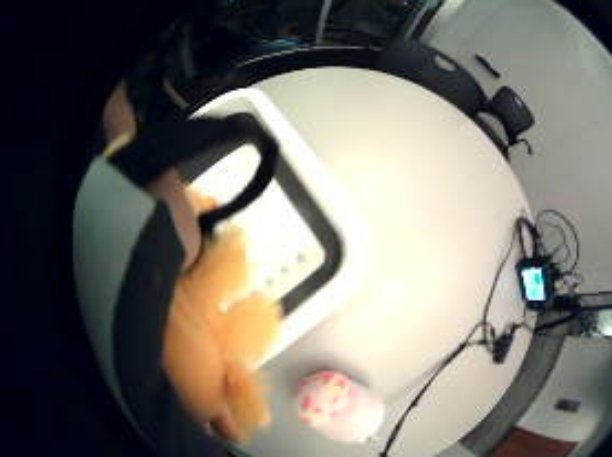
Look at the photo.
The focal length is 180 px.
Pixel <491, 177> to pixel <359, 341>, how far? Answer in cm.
55.0 centimetres
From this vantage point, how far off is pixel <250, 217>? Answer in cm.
27.5 centimetres
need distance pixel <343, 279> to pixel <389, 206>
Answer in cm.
20.5 centimetres
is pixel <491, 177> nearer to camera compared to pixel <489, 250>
No
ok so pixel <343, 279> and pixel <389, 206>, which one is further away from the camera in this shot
Pixel <389, 206>
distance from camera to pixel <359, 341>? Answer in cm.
24.8 centimetres
